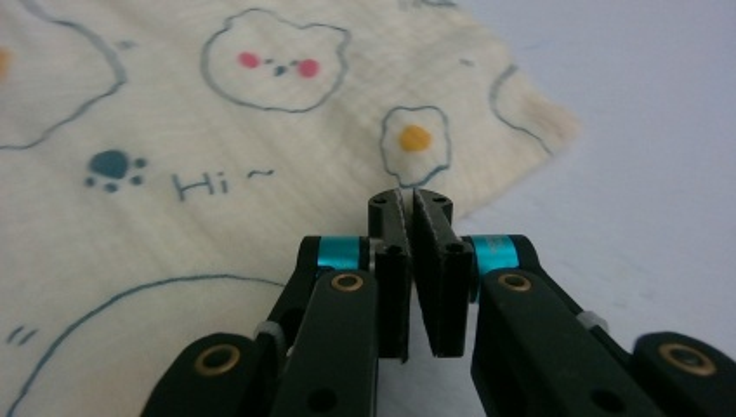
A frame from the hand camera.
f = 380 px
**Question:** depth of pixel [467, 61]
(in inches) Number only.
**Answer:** 6.2

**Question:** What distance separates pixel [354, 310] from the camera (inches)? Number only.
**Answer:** 2.5

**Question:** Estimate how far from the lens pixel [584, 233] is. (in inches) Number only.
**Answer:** 5.1

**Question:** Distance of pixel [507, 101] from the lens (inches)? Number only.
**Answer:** 6.0

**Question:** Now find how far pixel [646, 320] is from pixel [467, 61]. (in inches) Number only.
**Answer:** 4.5

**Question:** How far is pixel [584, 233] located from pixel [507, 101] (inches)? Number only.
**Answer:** 2.3

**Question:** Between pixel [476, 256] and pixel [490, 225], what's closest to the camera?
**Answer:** pixel [476, 256]

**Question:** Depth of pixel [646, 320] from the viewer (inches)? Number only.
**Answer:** 4.7

